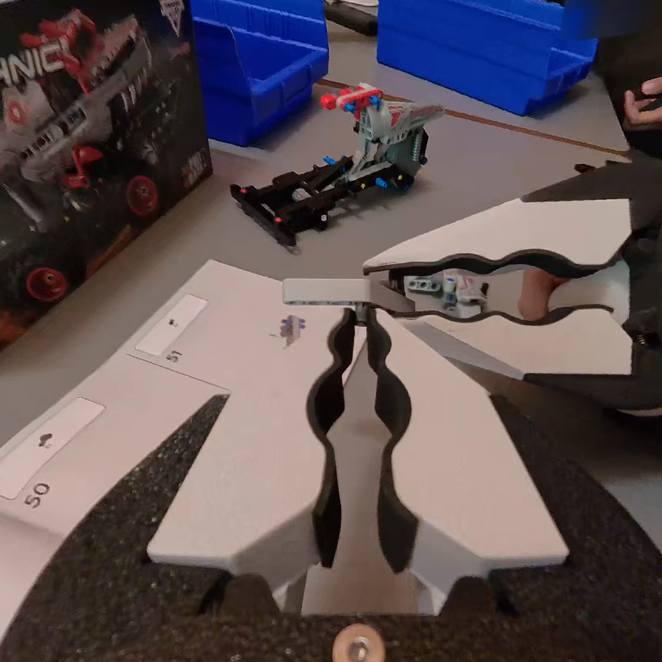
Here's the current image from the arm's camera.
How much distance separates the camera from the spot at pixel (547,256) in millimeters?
Around 157 millimeters
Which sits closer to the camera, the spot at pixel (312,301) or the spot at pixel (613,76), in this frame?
The spot at pixel (312,301)
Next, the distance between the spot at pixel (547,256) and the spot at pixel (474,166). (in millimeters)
Around 365 millimeters
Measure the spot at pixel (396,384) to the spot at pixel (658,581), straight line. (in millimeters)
Around 58 millimeters
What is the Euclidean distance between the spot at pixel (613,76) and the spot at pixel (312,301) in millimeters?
Around 917 millimeters
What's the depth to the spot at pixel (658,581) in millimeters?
Around 56 millimeters
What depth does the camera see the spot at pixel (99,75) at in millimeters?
Around 266 millimeters
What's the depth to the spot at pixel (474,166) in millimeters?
Around 479 millimeters
